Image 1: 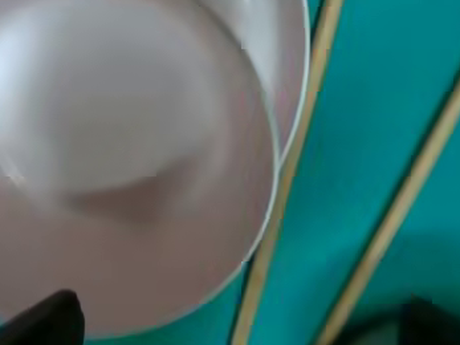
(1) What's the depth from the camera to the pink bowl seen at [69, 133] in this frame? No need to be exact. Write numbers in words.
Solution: Seventeen centimetres
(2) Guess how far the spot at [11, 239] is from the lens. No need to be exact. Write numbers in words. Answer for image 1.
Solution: Eighteen centimetres
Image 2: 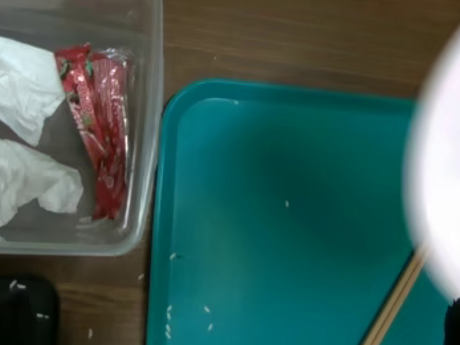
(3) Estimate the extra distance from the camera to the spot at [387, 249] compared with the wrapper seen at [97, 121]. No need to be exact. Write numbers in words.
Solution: Six centimetres
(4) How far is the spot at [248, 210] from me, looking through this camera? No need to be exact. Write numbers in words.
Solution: Thirty-eight centimetres
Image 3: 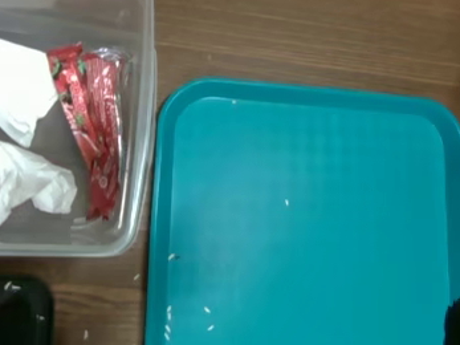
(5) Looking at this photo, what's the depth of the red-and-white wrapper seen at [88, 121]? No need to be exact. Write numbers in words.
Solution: Thirty-four centimetres
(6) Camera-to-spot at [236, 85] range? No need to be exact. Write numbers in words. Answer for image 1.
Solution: Sixteen centimetres
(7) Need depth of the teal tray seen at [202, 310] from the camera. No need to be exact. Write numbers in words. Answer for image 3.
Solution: Thirty-six centimetres
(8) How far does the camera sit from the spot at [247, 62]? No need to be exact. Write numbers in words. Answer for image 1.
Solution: Fifteen centimetres
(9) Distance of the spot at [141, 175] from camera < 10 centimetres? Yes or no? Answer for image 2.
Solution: No
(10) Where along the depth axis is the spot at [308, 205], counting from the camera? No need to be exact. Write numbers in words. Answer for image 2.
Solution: Thirty-nine centimetres
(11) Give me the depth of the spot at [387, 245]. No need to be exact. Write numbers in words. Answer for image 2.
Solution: Forty centimetres
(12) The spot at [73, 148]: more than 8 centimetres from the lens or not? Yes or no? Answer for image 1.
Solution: Yes
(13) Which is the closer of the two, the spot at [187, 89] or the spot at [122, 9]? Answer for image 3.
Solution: The spot at [122, 9]
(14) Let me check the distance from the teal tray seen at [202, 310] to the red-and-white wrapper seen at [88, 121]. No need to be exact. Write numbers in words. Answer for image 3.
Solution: Eighteen centimetres
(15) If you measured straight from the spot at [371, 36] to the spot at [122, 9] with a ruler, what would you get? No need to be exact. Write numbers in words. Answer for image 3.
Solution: Twenty-five centimetres
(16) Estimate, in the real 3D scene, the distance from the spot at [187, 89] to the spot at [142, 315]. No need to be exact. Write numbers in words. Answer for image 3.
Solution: Nineteen centimetres
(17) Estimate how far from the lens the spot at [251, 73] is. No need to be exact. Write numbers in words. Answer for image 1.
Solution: Fifteen centimetres
